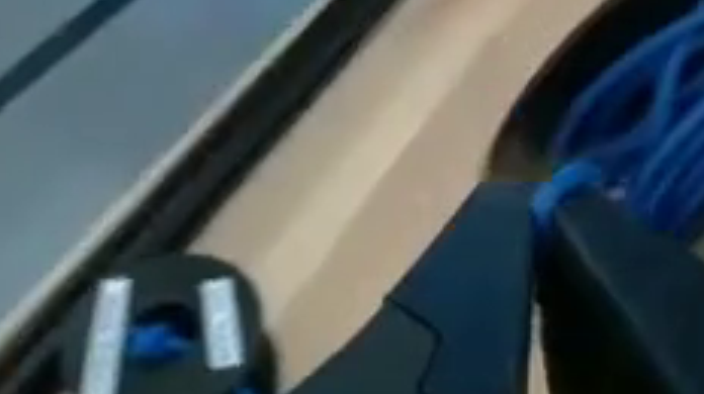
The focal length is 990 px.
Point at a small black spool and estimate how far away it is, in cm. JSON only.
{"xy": [186, 292], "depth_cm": 34.3}
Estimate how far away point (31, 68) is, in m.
1.85
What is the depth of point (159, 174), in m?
0.41
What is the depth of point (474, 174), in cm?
42.3
